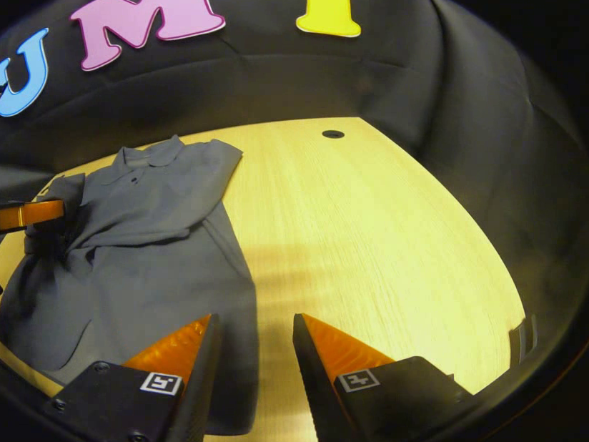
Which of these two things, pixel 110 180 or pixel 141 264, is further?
pixel 110 180

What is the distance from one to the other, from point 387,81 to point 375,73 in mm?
46

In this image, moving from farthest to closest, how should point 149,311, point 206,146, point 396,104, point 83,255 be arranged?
point 396,104
point 206,146
point 83,255
point 149,311

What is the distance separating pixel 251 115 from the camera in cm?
54.6

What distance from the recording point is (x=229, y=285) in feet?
0.72

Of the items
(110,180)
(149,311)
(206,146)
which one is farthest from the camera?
(110,180)

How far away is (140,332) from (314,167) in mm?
375

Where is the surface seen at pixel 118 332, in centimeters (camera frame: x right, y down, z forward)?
(-17.6, 13.6, 16.0)

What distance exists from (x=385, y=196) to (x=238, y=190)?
0.744 ft

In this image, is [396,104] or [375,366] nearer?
[375,366]

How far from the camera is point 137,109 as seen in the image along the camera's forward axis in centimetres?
42.0

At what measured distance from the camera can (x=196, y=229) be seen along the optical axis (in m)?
0.28

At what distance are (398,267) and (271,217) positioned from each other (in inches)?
6.80

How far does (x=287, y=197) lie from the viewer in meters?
0.33

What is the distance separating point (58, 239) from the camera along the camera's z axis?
0.22 m

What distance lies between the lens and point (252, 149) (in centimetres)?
45.9

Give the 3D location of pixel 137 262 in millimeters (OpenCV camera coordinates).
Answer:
(-194, 61, 234)

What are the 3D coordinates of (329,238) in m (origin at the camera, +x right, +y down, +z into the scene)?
(0.042, 0.023, 0.269)

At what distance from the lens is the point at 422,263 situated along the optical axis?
9.21 inches

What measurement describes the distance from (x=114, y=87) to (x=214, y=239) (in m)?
0.52

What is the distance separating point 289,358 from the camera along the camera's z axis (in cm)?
16.4

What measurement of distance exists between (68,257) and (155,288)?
7.84 inches

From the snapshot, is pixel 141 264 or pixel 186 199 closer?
pixel 141 264
